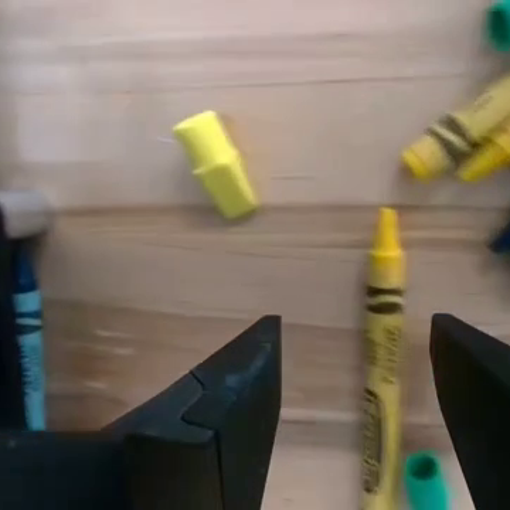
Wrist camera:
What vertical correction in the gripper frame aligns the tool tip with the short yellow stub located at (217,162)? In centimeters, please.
Shift 4.0 centimeters up.
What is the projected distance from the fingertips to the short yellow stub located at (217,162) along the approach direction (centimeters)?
Around 1.0 centimeters forward.
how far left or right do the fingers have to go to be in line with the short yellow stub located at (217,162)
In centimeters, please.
Around 3.3 centimeters to the left.
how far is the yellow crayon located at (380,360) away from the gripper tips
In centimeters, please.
Approximately 0.7 centimeters.
